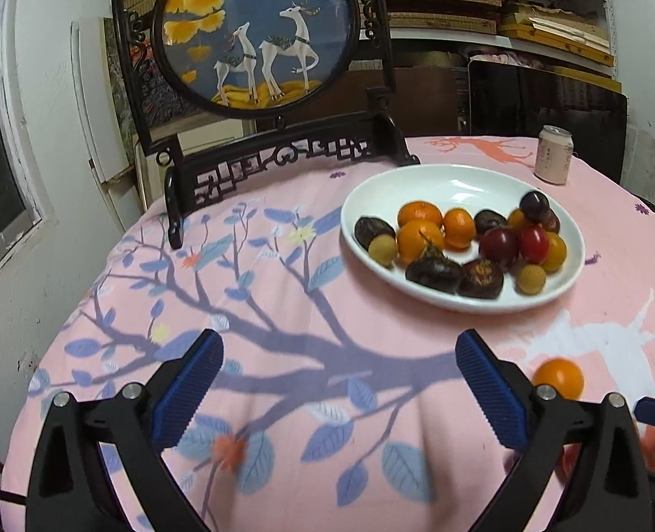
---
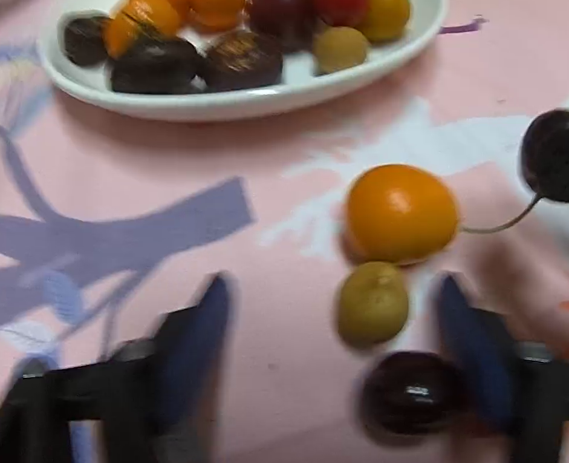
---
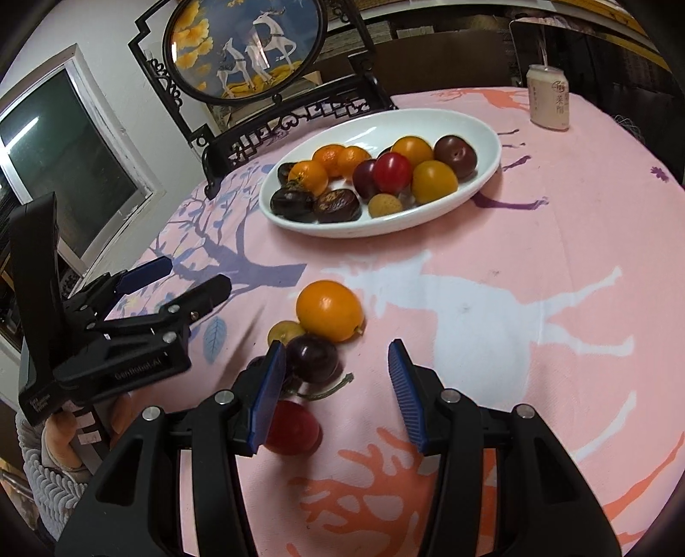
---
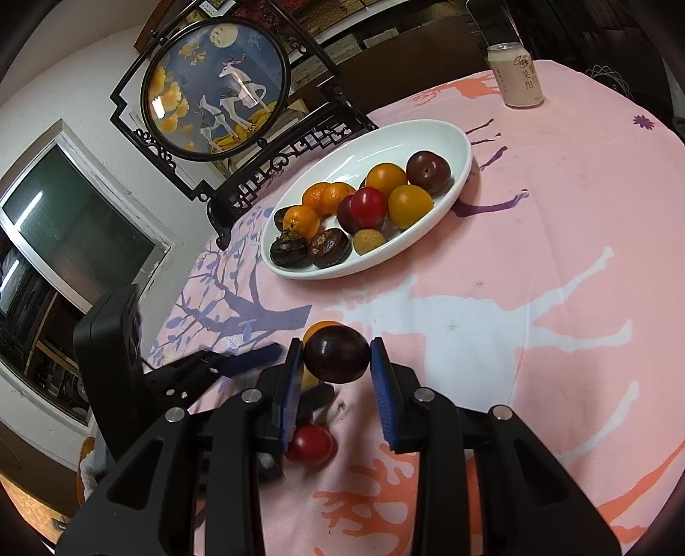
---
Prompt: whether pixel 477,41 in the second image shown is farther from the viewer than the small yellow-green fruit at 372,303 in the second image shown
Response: yes

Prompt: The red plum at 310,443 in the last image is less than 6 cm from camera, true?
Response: no

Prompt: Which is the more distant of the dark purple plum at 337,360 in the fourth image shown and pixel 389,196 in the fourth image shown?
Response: pixel 389,196 in the fourth image shown

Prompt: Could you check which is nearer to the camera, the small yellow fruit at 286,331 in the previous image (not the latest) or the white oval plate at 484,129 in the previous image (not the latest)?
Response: small yellow fruit

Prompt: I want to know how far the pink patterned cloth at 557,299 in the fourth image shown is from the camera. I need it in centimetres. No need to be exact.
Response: 11

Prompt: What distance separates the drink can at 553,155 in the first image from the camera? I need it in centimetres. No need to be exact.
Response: 33

